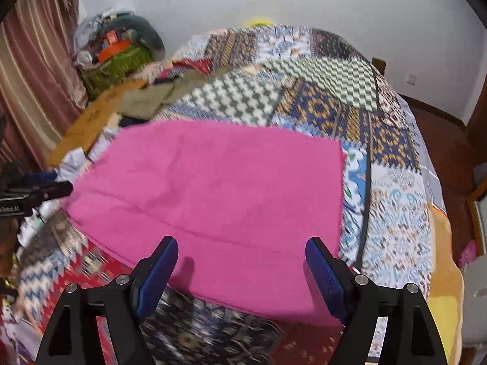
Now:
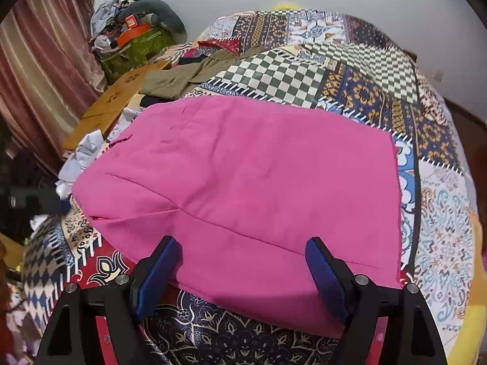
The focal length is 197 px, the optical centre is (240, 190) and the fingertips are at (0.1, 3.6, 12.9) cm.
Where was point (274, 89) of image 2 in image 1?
[232, 109]
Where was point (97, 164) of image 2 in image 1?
[80, 182]
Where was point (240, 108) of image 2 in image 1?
[201, 129]
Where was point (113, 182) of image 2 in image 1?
[95, 196]
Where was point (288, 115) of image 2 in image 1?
[241, 133]
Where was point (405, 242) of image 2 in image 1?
[351, 239]
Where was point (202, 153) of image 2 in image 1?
[169, 171]
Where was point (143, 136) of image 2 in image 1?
[119, 157]
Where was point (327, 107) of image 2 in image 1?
[280, 122]
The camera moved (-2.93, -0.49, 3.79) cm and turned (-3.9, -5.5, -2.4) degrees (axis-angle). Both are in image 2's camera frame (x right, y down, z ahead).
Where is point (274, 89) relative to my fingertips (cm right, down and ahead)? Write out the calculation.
In image 1: (232, 109)
Lens distortion: too large to triangulate
Depth ≈ 27.5 cm
Right of the camera ≈ 5.2 cm
Down from the camera ≈ -15.9 cm
From the fingertips = (right, down, depth) - fingertips = (5.2, -15.9, 27.5) - (0.1, 3.6, 12.9) = (5.1, -19.5, 14.6) cm
Would closing now pinch that exact spot? no
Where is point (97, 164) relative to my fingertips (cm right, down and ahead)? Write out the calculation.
In image 1: (80, 182)
Lens distortion: too large to triangulate
Depth ≈ 15.6 cm
Right of the camera ≈ -14.3 cm
Down from the camera ≈ -2.6 cm
From the fingertips = (right, down, depth) - fingertips = (-14.3, -2.6, 15.6) - (0.1, 3.6, 12.9) = (-14.4, -6.2, 2.7) cm
Would closing now pinch that exact spot? no
